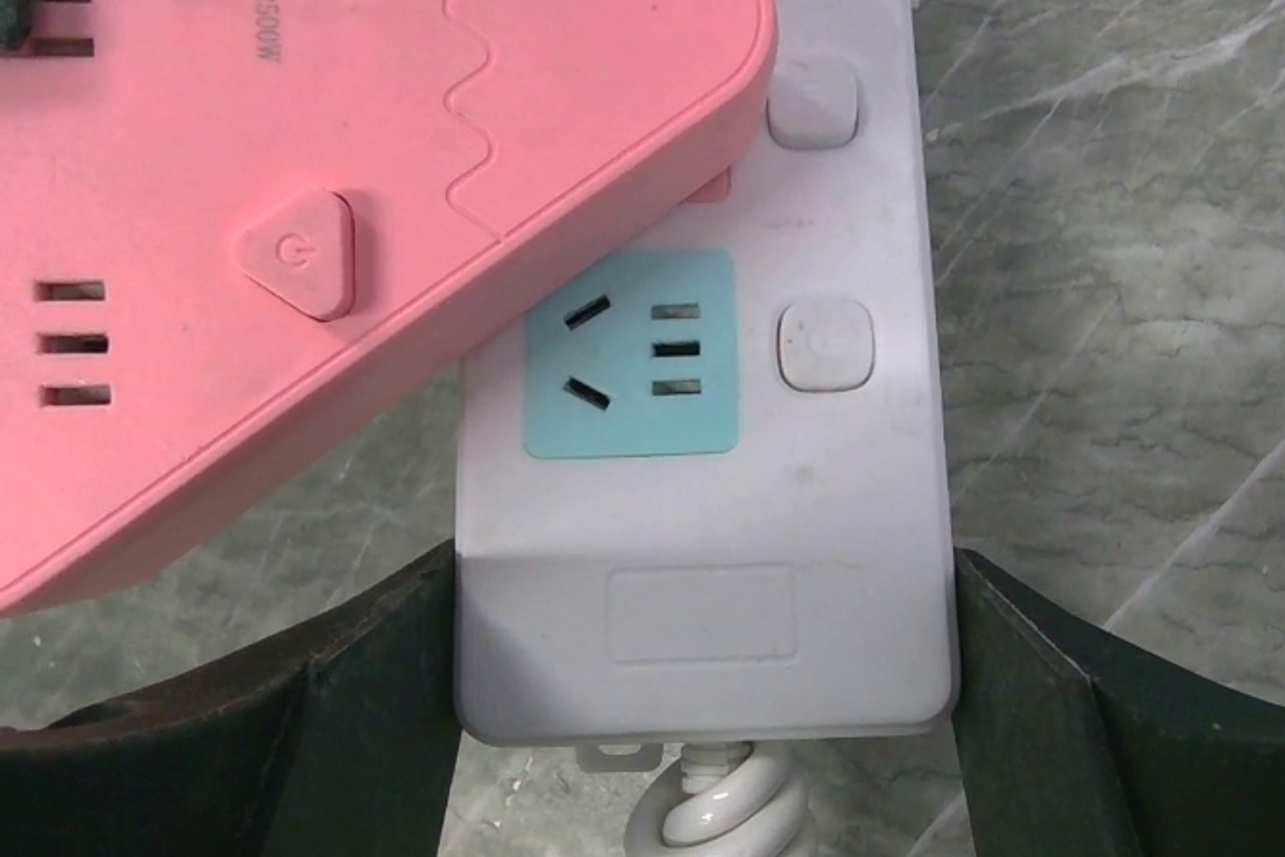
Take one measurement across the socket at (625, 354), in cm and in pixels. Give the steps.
Actual size ≈ 3.2 cm
Edges: (527, 354), (736, 354)
Size in pixels = 736 - 527 = 209 px
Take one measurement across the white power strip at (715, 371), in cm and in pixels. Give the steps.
Actual size ≈ 7.2 cm
Edges: (465, 379), (936, 365)
Size in pixels = sqrt((936 - 465)^2 + (379 - 365)^2) = 471 px
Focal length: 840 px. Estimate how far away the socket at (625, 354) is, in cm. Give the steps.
Depth = focal length * actual size / size in pixels = 840 * 3.2 / 209 = 12.9 cm
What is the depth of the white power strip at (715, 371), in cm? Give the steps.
Depth = focal length * actual size / size in pixels = 840 * 7.2 / 471 = 12.8 cm
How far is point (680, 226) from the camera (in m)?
0.13
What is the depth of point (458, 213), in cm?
10.5
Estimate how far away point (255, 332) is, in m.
0.10
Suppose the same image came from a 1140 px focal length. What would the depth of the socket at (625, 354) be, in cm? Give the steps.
Depth = focal length * actual size / size in pixels = 1140 * 3.2 / 209 = 17.5 cm
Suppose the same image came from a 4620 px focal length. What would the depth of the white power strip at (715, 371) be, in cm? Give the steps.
Depth = focal length * actual size / size in pixels = 4620 * 7.2 / 471 = 70.6 cm
